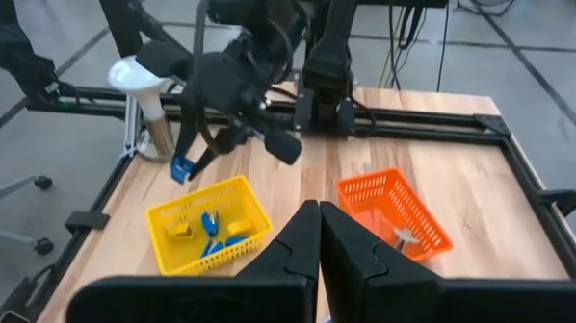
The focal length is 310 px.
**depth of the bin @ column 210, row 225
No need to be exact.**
approximately 48cm

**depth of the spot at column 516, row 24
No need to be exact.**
approximately 316cm

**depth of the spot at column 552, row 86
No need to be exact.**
approximately 238cm

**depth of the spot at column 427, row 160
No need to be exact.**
approximately 61cm

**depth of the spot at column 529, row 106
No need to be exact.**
approximately 219cm

